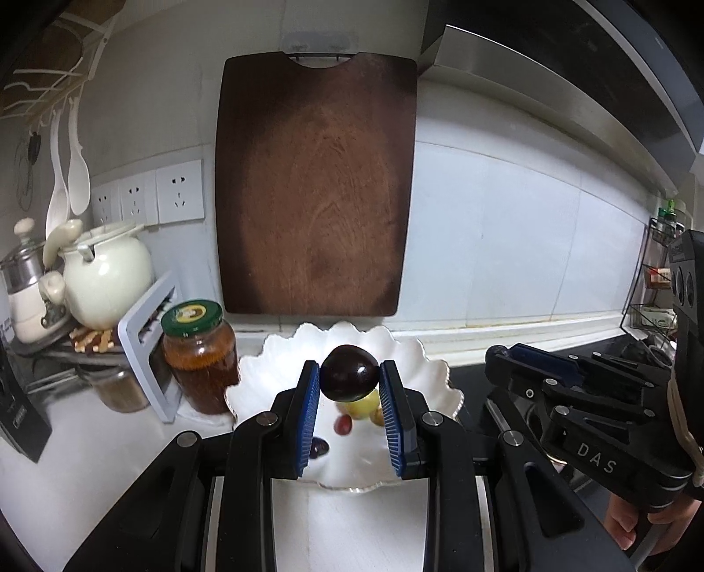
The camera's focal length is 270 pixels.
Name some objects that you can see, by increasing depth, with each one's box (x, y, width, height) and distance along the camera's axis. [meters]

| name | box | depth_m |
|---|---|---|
| white scalloped bowl | [225, 322, 239, 170] | 0.274 |
| glass jar | [161, 300, 78, 114] | 0.279 |
| white wall socket | [118, 170, 41, 56] | 0.312 |
| brown wooden cutting board | [215, 52, 202, 264] | 0.316 |
| yellow green fruit | [337, 389, 43, 30] | 0.319 |
| white wall socket | [156, 159, 48, 65] | 0.328 |

